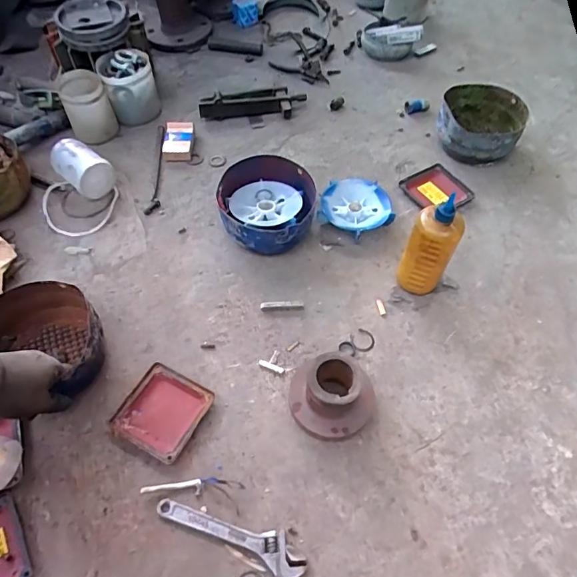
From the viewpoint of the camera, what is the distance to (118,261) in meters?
0.819

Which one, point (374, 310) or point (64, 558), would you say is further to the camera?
point (374, 310)

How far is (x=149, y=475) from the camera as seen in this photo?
23.96 inches

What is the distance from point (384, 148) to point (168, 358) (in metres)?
0.641

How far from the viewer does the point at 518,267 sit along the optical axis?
822 millimetres

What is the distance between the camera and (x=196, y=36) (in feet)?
3.899

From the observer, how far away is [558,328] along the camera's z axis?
750mm

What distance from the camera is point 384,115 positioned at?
105.6cm

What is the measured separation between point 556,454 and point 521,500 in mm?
88

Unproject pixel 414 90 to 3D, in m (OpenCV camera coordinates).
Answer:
(0.303, -0.477, 1.105)

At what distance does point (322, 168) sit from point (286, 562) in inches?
27.92

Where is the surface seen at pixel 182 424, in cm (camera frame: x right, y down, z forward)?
(-14.9, 19.3, 64.7)

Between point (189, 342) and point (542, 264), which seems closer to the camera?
point (189, 342)

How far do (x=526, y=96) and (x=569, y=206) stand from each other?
1.229 feet

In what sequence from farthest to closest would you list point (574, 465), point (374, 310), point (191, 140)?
1. point (191, 140)
2. point (374, 310)
3. point (574, 465)

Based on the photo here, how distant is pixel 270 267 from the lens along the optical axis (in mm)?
811

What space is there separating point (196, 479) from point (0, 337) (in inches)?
14.98

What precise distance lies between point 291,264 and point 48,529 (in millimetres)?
523

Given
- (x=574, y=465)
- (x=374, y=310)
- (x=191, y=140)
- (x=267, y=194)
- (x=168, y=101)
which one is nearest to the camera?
(x=574, y=465)

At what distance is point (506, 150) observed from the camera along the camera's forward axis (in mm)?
919

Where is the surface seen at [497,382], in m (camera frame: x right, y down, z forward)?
(0.315, 0.142, 0.690)

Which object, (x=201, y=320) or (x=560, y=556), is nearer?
(x=560, y=556)

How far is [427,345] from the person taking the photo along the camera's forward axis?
28.56 inches
